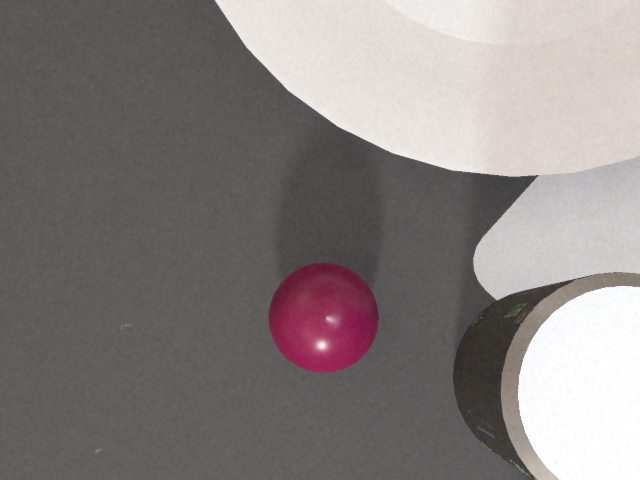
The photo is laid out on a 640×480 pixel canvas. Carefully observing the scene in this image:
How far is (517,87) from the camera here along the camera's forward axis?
1.376 ft

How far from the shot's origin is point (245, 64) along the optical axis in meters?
0.431

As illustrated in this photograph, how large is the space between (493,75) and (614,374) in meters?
0.158

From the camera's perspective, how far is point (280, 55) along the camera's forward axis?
408 mm

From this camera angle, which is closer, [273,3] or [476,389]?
[476,389]

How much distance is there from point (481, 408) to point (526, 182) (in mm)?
114

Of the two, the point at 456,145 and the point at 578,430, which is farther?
the point at 456,145

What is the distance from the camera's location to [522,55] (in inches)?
16.72

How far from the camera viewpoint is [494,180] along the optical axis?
426 millimetres

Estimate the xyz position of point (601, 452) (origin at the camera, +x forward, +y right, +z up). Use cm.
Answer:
(29.7, 7.5, -5.7)

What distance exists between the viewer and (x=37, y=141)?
429mm

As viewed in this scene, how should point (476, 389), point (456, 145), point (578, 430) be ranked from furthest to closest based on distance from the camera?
point (456, 145) → point (476, 389) → point (578, 430)

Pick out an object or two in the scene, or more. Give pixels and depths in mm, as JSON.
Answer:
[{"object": "can", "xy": [557, 378], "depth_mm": 299}]

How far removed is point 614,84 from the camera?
0.416 metres

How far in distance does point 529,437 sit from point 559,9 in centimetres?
19.6

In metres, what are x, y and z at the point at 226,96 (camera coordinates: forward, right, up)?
(0.430, -0.036, 0.055)

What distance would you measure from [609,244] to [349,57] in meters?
0.122

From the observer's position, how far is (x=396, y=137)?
40.4cm
